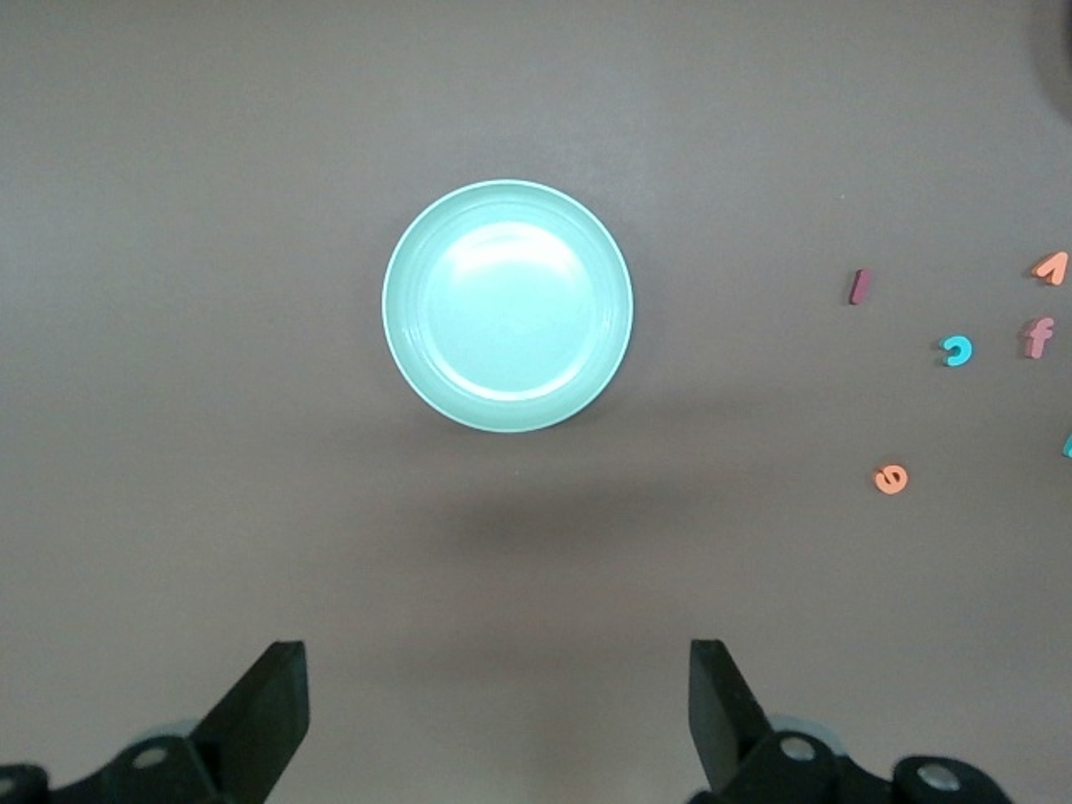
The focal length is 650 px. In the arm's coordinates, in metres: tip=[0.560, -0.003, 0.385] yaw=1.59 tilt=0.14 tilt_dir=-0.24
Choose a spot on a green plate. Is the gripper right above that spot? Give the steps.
Green plate: pixel (508, 293)
Where the gripper would land: (544, 382)
Error right in the image ≈ -0.030 m
Error up in the image ≈ 0.073 m
Image right, in the arm's axes = (cos(yaw), sin(yaw)) = (cos(1.59), sin(1.59)) = (-0.019, 1.000)
Image up, in the arm's axes = (-sin(yaw), cos(yaw)) = (-1.000, -0.019)
Move = error right × image right + error up × image up = -0.030 × (-0.019, 1.000) + 0.073 × (-1.000, -0.019) = (-0.072, -0.031) m
Goal = tip + move = (0.560, -0.003) + (-0.072, -0.031) = (0.488, -0.034) m
Length of the move = √((-0.072)² + (-0.031)²) = 0.078 m
Lined up (within 0.02 m)? 0.078 ≥ 0.02, so no
